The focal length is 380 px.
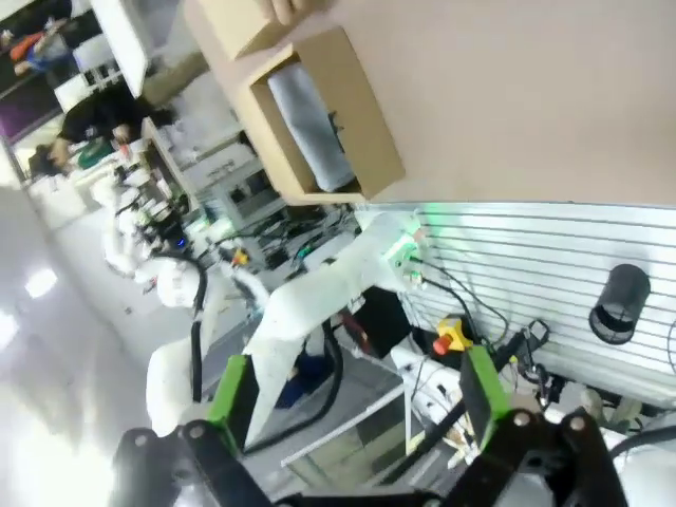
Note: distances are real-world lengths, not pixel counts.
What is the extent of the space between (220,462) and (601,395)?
83.1cm

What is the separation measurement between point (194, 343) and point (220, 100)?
3042mm

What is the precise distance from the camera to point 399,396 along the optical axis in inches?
34.45

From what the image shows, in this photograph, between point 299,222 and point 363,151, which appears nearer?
point 363,151

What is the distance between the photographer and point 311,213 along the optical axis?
8.662 ft

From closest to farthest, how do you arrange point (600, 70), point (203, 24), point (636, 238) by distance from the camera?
point (600, 70) → point (636, 238) → point (203, 24)

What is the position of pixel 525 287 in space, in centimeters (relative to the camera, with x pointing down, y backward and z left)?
(5.2, -67.8, -36.1)

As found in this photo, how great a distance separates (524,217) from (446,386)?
1.729 ft

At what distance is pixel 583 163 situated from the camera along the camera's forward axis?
326 mm

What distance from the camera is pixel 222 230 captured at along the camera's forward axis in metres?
2.343

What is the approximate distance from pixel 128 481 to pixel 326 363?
2.981 meters

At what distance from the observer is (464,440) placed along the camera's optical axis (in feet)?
3.428

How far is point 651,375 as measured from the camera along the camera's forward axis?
0.503 metres

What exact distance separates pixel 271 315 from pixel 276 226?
1858mm

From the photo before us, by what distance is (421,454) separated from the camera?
0.502 meters

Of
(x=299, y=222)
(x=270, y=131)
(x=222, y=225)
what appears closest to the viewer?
(x=270, y=131)

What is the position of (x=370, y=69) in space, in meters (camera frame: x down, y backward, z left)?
(-0.265, -0.482, -0.044)

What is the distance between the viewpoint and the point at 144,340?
476.5cm

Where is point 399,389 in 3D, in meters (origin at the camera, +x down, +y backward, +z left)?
(0.310, -0.881, -0.148)

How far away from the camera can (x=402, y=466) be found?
0.494 meters

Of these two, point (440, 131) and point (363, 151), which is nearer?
point (440, 131)

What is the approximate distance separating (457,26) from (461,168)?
186 millimetres

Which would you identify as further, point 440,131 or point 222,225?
point 222,225
